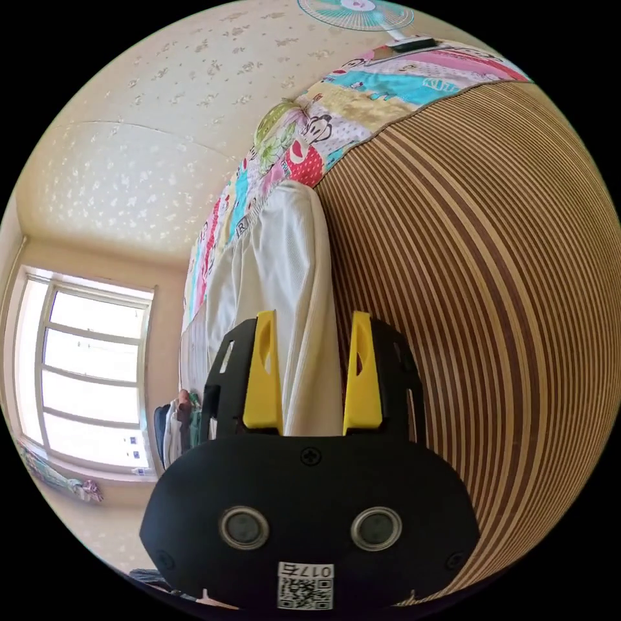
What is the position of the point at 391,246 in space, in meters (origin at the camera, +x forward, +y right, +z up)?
(0.151, 0.078, 0.066)

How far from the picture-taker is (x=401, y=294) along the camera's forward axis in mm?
141

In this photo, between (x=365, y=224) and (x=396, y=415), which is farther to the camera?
(x=365, y=224)

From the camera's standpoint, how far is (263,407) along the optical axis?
0.210 feet

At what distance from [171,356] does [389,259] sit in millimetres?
1671

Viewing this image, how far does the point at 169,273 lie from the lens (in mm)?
1391

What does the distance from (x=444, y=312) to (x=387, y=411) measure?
98 millimetres

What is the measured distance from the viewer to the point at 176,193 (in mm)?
764

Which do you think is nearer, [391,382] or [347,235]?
[391,382]

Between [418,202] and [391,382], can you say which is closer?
[391,382]

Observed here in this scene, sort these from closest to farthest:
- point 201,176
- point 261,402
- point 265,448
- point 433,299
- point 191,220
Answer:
1. point 265,448
2. point 261,402
3. point 433,299
4. point 201,176
5. point 191,220

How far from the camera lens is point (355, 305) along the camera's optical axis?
0.569ft

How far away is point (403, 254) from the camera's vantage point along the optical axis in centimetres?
14.2

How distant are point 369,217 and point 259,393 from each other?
0.632 feet

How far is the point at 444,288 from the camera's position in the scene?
11.5 centimetres

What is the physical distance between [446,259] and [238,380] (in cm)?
16.4

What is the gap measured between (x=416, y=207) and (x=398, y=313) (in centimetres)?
10.3

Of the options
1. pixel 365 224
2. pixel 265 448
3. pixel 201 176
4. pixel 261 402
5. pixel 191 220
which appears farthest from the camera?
pixel 191 220

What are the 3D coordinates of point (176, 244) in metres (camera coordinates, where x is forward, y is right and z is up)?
(1.160, -1.065, 0.587)

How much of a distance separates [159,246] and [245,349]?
1.69 m

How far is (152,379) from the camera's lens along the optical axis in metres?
1.07

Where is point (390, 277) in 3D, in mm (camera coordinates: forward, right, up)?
(150, 74, 36)

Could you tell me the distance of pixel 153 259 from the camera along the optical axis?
122.5 centimetres
